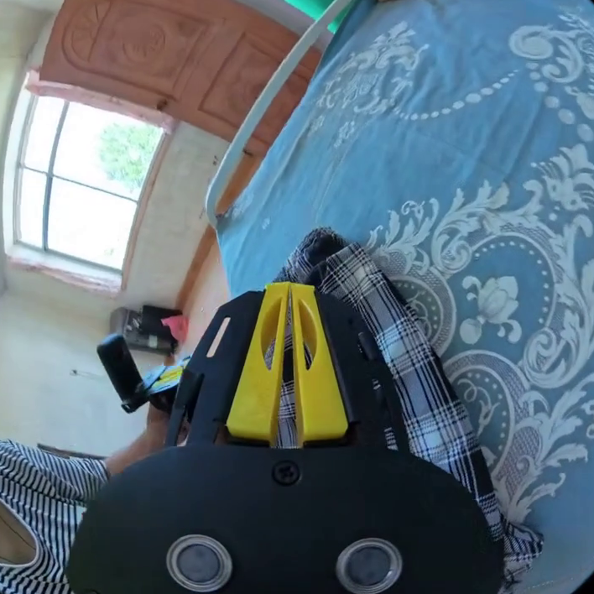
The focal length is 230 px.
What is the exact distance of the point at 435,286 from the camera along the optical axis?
0.503ft

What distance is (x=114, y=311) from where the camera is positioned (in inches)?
99.16

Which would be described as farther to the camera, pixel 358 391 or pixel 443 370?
pixel 443 370

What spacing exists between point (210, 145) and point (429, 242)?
7.296ft

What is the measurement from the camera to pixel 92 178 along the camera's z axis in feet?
5.402

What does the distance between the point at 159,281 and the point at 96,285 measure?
0.816m

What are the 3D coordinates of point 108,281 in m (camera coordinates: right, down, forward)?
(-2.283, -0.182, 2.315)

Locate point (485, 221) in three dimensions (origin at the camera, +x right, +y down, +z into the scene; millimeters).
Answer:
(131, -52, 129)

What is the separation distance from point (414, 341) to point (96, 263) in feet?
11.186

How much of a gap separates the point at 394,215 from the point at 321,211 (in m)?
0.106

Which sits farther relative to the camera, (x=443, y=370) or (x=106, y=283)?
(x=106, y=283)

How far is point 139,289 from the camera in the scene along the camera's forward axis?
2.565 metres

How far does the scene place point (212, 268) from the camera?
2242 millimetres

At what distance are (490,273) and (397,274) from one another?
0.238 feet

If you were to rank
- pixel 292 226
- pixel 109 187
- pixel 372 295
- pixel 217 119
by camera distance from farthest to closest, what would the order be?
pixel 109 187 > pixel 217 119 > pixel 292 226 > pixel 372 295

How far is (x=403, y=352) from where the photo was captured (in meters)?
0.147

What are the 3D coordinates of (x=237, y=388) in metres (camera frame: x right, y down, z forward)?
(-0.018, 0.028, 0.069)

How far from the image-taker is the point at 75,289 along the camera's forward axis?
208.4 centimetres

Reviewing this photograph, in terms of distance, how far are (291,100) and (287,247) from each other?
1.250 m

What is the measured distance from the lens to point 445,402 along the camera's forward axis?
12.0 centimetres

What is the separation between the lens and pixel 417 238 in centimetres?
17.1

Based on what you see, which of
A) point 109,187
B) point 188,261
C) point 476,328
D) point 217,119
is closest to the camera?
point 476,328

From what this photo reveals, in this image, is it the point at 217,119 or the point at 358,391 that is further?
the point at 217,119
